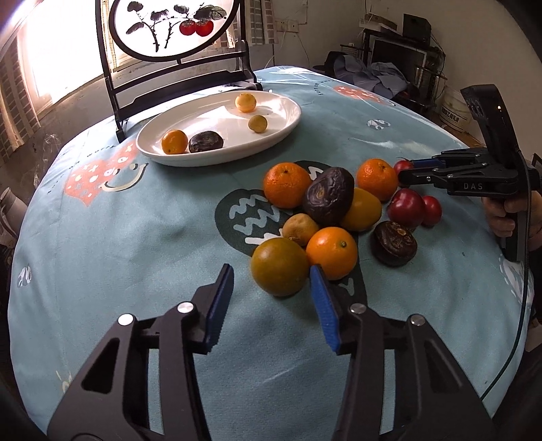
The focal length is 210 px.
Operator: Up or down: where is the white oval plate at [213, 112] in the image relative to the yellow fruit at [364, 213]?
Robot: up
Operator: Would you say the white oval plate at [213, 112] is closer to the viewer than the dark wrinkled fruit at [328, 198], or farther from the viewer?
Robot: farther
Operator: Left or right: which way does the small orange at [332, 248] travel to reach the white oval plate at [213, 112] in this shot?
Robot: left
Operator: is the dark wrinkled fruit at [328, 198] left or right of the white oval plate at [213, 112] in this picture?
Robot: right
